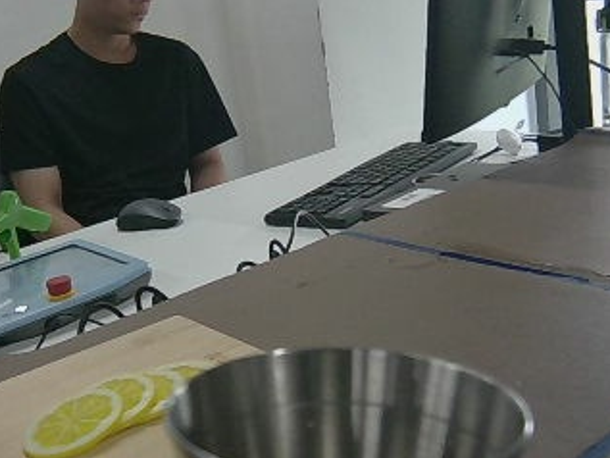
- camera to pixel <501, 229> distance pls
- 0.805 m
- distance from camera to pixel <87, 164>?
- 1.790 m
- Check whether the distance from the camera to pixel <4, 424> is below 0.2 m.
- no
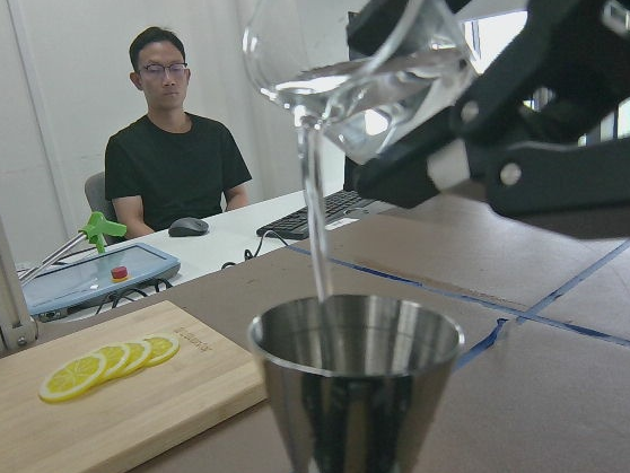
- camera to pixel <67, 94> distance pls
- 2.338 m
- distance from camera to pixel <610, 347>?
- 0.454 m
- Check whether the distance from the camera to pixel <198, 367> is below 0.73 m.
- yes
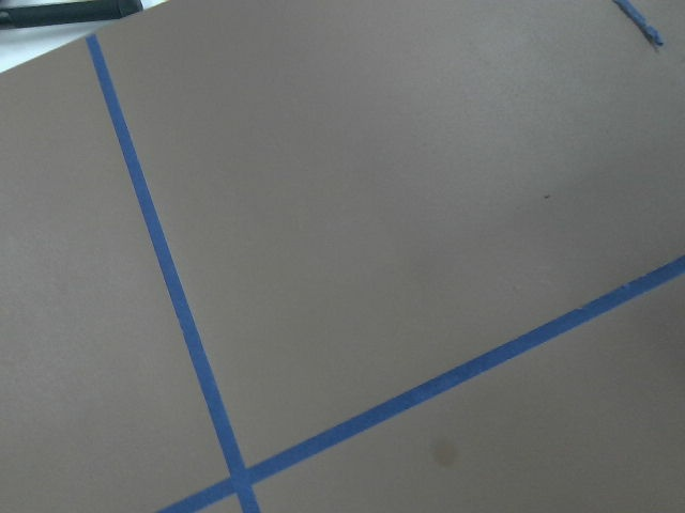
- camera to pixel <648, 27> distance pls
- 0.380 m
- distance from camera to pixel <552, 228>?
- 0.335 m
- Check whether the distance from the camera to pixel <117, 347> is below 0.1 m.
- no
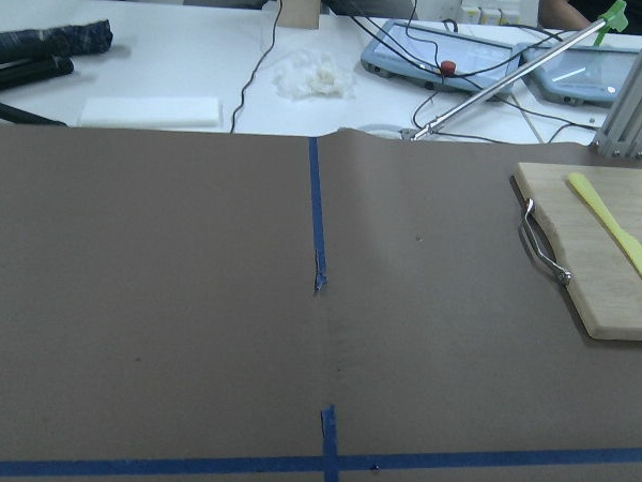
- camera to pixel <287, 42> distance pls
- 1.059 m
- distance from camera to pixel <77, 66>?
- 0.918 m
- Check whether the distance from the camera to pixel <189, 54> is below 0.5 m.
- no
